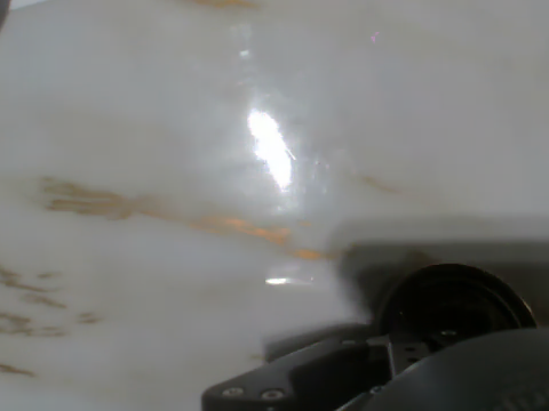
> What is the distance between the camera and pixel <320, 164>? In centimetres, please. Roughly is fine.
21 cm
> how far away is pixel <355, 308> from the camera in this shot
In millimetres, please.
211 mm
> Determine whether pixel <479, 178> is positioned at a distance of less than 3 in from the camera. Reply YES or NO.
NO
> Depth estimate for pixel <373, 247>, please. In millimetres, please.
211 mm
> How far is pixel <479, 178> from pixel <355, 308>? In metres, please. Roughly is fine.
0.07 m
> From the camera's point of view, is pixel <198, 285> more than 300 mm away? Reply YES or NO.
NO
